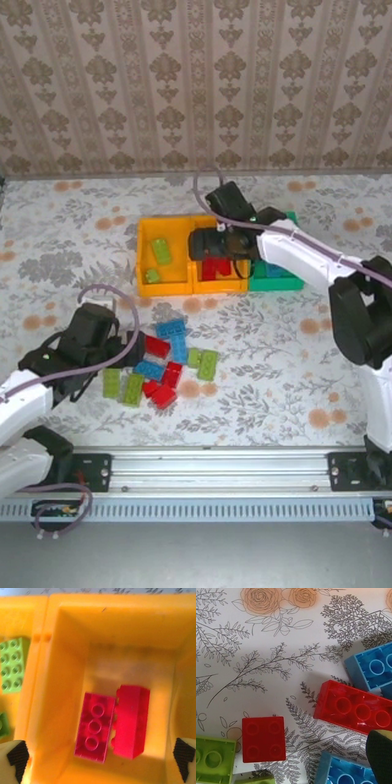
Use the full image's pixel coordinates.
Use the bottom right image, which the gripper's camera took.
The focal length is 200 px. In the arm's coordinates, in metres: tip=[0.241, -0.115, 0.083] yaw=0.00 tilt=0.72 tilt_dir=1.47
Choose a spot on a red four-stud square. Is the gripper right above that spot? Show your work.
Red four-stud square: pixel (263, 738)
Spot straight below the gripper: (265, 733)
Offset right in the image ≈ -0.001 m
Offset up in the image ≈ -0.004 m
Image right, in the arm's axes = (cos(yaw), sin(yaw)) = (cos(0.00), sin(0.00)) = (1.000, 0.000)
Image up, in the arm's axes = (-sin(yaw), cos(yaw)) = (0.000, 1.000)
Move = offset right × image right + offset up × image up = -0.001 × (1.000, 0.000) + (-0.004) × (0.000, 1.000) = (-0.001, -0.004) m
Goal = tip + move = (0.241, -0.115) + (-0.001, -0.004) = (0.240, -0.119) m
Length of the move = √((-0.001)² + (-0.004)²) = 0.004 m
Lined up (within 0.02 m)? 0.004 < 0.02, so yes
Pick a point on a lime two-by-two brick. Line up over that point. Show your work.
Lime two-by-two brick: pixel (203, 765)
Spot straight below the gripper: (265, 733)
Offset right in the image ≈ -0.046 m
Offset up in the image ≈ -0.024 m
Image right, in the arm's axes = (cos(yaw), sin(yaw)) = (cos(0.00), sin(0.00)) = (1.000, 0.000)
Image up, in the arm's axes = (-sin(yaw), cos(yaw)) = (0.000, 1.000)
Move = offset right × image right + offset up × image up = -0.046 × (1.000, 0.000) + (-0.024) × (0.000, 1.000) = (-0.046, -0.024) m
Goal = tip + move = (0.241, -0.115) + (-0.046, -0.024) = (0.195, -0.139) m
Length of the move = √((-0.046)² + (-0.024)²) = 0.052 m
Already lined up (within 0.02 m)? 0.052 ≥ 0.02, so no
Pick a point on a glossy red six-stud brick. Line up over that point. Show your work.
Glossy red six-stud brick: pixel (358, 709)
Spot straight below the gripper: (265, 733)
Offset right in the image ≈ 0.073 m
Offset up in the image ≈ 0.016 m
Image right, in the arm's axes = (cos(yaw), sin(yaw)) = (cos(0.00), sin(0.00)) = (1.000, 0.000)
Image up, in the arm's axes = (-sin(yaw), cos(yaw)) = (0.000, 1.000)
Move = offset right × image right + offset up × image up = 0.073 × (1.000, 0.000) + 0.016 × (0.000, 1.000) = (0.073, 0.016) m
Goal = tip + move = (0.241, -0.115) + (0.073, 0.016) = (0.314, -0.099) m
Length of the move = √(0.073² + 0.016²) = 0.075 m
Already lined up (within 0.02 m)? 0.075 ≥ 0.02, so no
